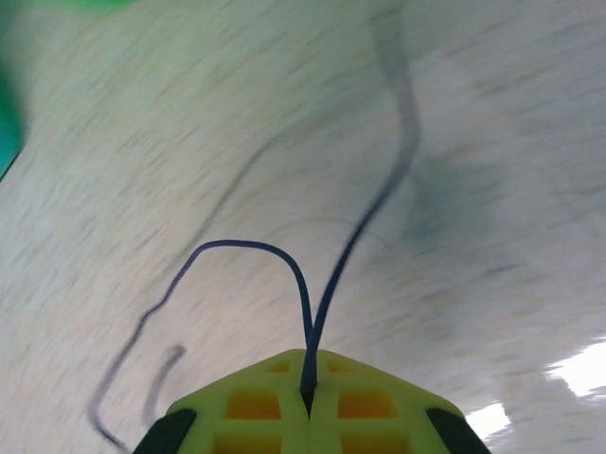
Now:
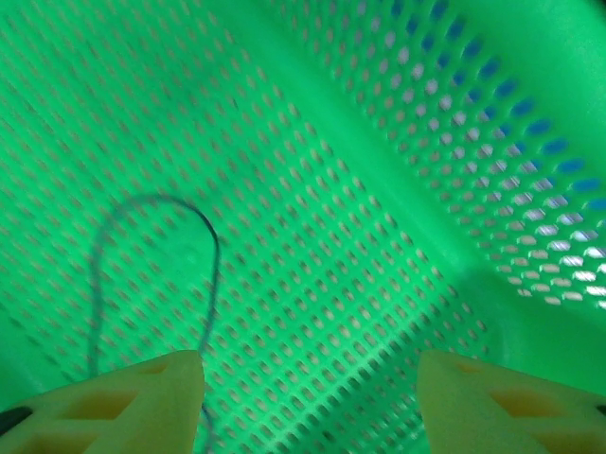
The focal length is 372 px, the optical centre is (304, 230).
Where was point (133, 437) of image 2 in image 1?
on the gripper
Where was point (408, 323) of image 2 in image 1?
out of view
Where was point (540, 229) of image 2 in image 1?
out of view
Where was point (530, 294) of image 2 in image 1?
out of view
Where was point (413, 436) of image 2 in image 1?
out of view
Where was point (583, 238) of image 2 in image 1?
out of view
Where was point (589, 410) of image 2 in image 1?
on the gripper
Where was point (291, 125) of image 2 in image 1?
out of view
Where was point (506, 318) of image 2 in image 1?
out of view
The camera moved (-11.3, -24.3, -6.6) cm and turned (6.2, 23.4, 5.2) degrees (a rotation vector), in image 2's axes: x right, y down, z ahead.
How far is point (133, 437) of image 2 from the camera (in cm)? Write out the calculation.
In image 1: it moves with the camera, so can't triangulate
Depth by eye: about 5.9 cm
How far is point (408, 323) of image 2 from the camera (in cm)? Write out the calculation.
In image 1: out of view, so can't triangulate
Depth by eye: about 18.0 cm
